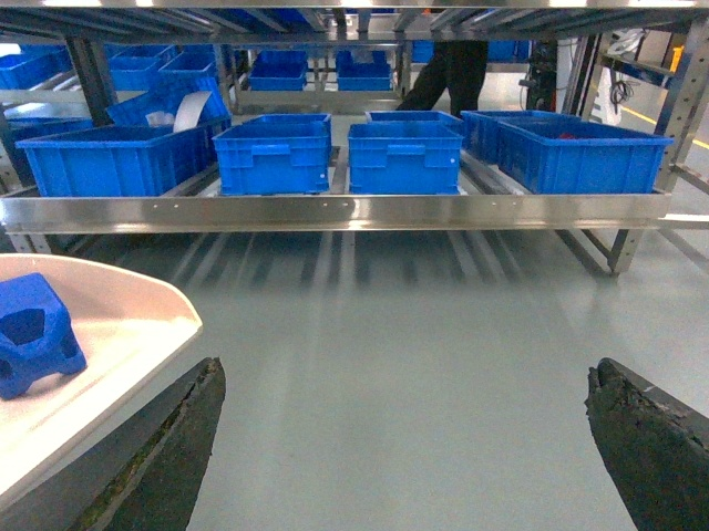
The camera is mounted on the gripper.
Question: Ignoring left-right and up-down, how far ahead of the fingers along the gripper's axis is the tray located at (111, 332), in mm?
Answer: About 161 mm.

Question: Measure the sideways offset of the tray located at (111, 332) from the jaws. Use mm.
Answer: 183 mm to the left.

